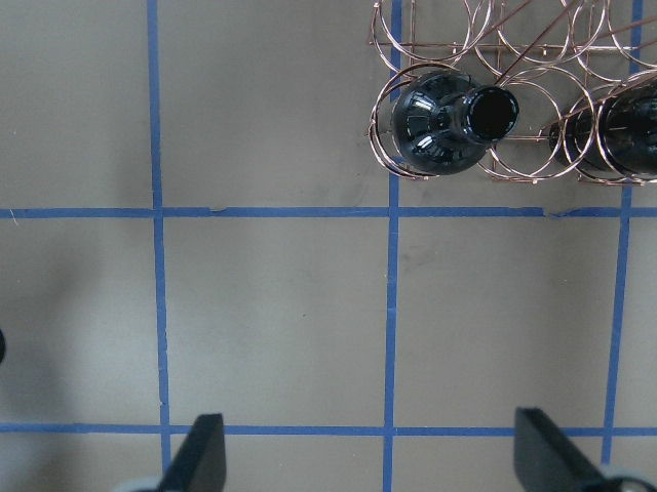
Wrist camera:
Checking: how far is the point at (94, 400) from my camera right now? In millimetres, please. Answer in a sentence. It's roughly 521 millimetres from the lens.
Depth reading at the point at (447, 301)? In millimetres, please. Tell me briefly. 501 millimetres, roughly.
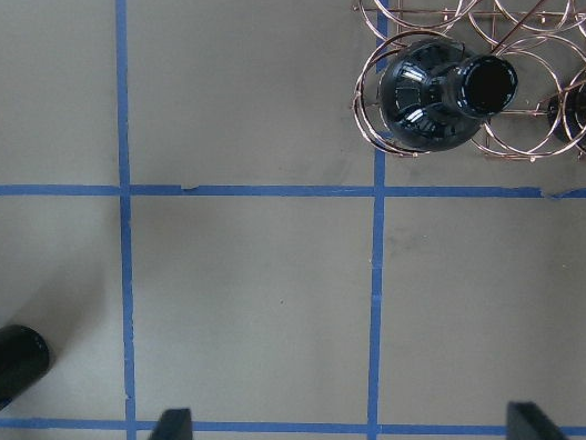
Checking: how far is the point at (445, 209) from my camera right now? In millimetres, please. Answer in a sentence. It's roughly 488 millimetres from the lens.
Depth reading at the point at (132, 77)? In millimetres, please. Tell me briefly. 490 millimetres, roughly.
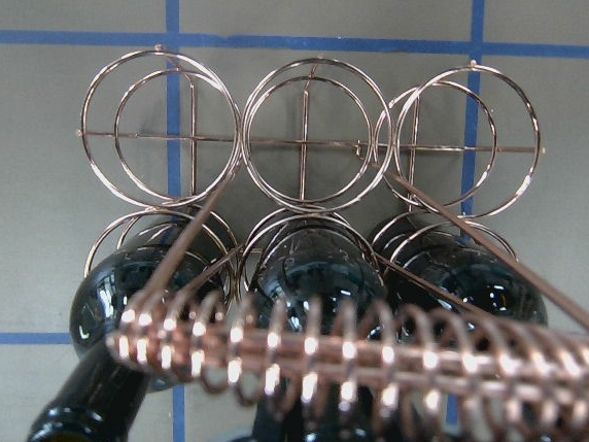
Checking: how far is the point at (283, 343) from my camera right now? In millimetres, please. Answer in a sentence. It's roughly 93 millimetres from the lens.
Depth reading at the point at (495, 155)? In millimetres, please. Tell me briefly. 389 millimetres, roughly.
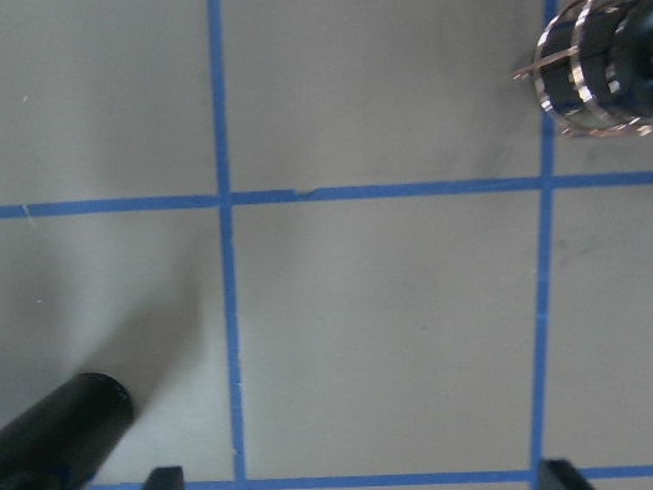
Checking: how far is the point at (368, 435) from my camera right now? In millimetres, please. Answer in a sentence. It's roughly 469 millimetres from the lens.
Depth reading at the point at (330, 465)? In millimetres, please. Tell me briefly. 473 millimetres, roughly.
